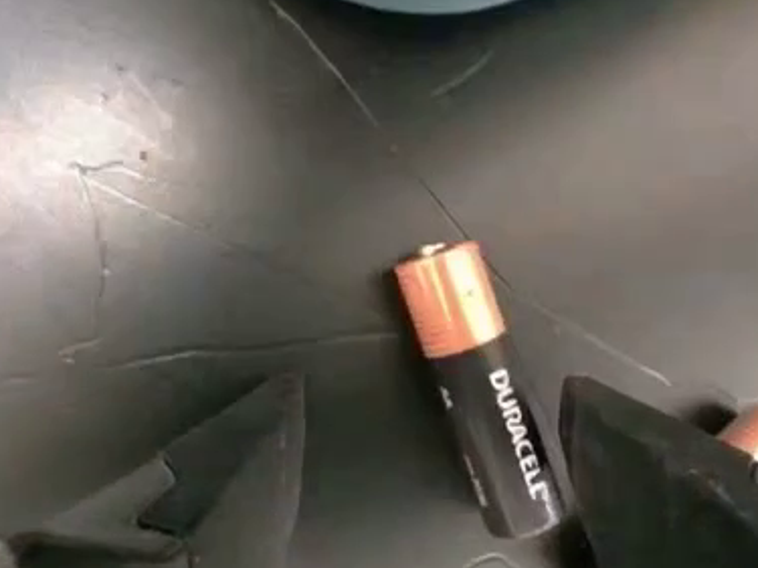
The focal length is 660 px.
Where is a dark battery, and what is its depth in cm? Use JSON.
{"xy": [453, 308], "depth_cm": 10.7}
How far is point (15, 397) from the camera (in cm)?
10.6
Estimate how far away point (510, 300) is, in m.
0.123
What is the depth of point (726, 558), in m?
0.063
